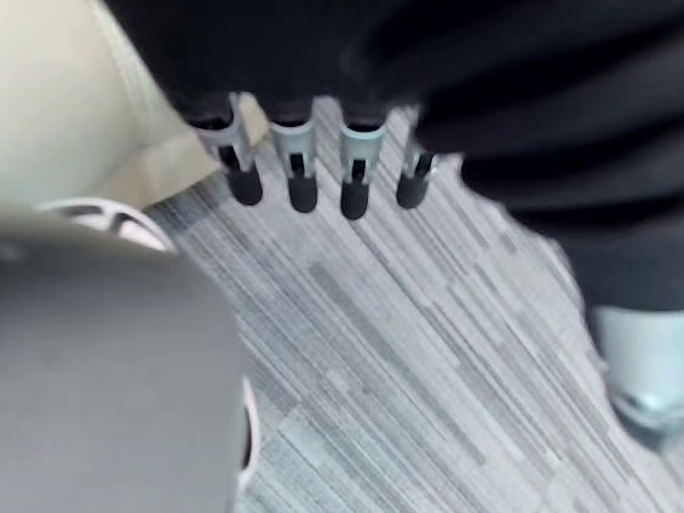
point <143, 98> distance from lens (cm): 27.1
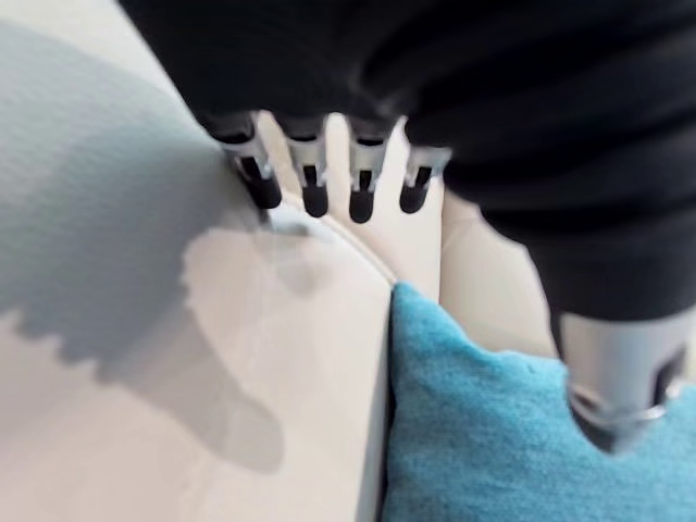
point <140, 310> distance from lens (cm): 8.1
